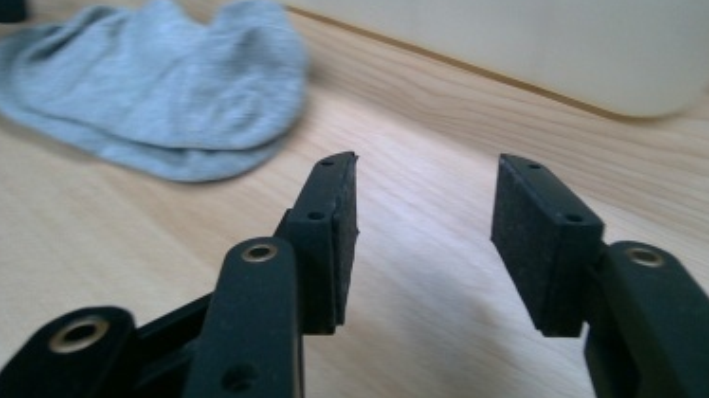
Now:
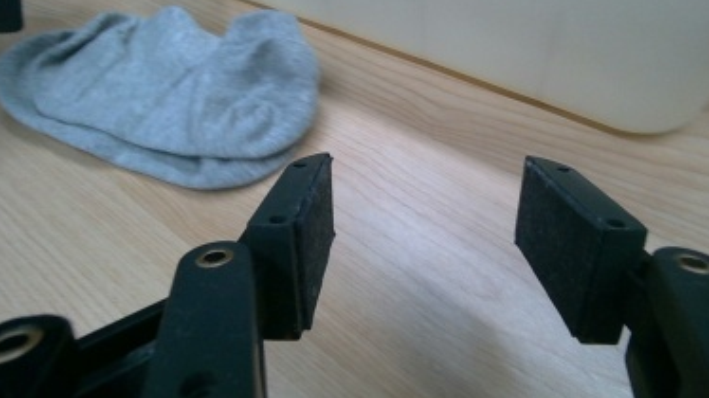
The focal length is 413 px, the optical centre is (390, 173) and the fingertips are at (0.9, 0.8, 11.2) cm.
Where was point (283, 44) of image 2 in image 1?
[269, 32]
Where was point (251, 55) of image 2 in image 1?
[237, 45]
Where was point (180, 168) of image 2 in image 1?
[165, 160]
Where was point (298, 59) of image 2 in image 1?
[284, 47]
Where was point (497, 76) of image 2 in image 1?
[493, 63]
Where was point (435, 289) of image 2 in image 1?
[423, 280]
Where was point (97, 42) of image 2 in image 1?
[85, 35]
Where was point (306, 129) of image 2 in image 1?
[293, 119]
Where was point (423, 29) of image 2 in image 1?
[412, 14]
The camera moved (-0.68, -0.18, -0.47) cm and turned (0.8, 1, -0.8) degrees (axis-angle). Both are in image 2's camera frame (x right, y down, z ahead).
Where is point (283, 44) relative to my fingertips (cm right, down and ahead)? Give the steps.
Same point in image 1: (269, 32)
Lens distortion: small
With the camera's turn undone = (269, 32) rotated by (-0.8, -1, 0.8) degrees = (264, 36)
Disparity in x = 264 - 283 = -19 px
Pixels from centre = 264 - 390 = -126 px
Depth = (focal length · move right - pixels from centre · move ahead) / disparity = (413 · (-0.68) - (-126) · (-0.47)) / (-19) = (-280.84 - 59.22) / (-19) = -340.06 / (-19) = 17.9 cm
Right of the camera = (x - centre x) · depth / focal length = (283 - 390) · 17.9 / 413 = -4.6 cm
Down from the camera = (y - centre y) · depth / focal length = (44 - 173) · 17.9 / 413 = -5.6 cm
From the fingertips = (right, down, depth) - fingertips = (-4.6, -5.6, 17.9) - (0.9, 0.8, 11.2) = (-5.5, -6.4, 6.7) cm
Is that point where the fingertips would close? no
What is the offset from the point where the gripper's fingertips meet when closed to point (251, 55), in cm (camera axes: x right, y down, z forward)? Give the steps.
Same point in image 1: (237, 45)
Lens distortion: small
With the camera's turn undone = (237, 45) rotated by (-0.8, -1, 0.8) degrees = (231, 48)
Disparity in x = 231 - 251 = -20 px
Pixels from centre = 231 - 390 = -159 px
Depth = (focal length · move right - pixels from centre · move ahead) / disparity = (413 · (-0.68) - (-159) · (-0.47)) / (-20) = (-280.84 - 74.73) / (-20) = -355.57 / (-20) = 17.8 cm
Right of the camera = (x - centre x) · depth / focal length = (251 - 390) · 17.8 / 413 = -6.0 cm
Down from the camera = (y - centre y) · depth / focal length = (55 - 173) · 17.8 / 413 = -5.1 cm
From the fingertips = (right, down, depth) - fingertips = (-6.0, -5.1, 17.8) - (0.9, 0.8, 11.2) = (-6.9, -5.9, 6.6) cm
Is that point where the fingertips would close? no
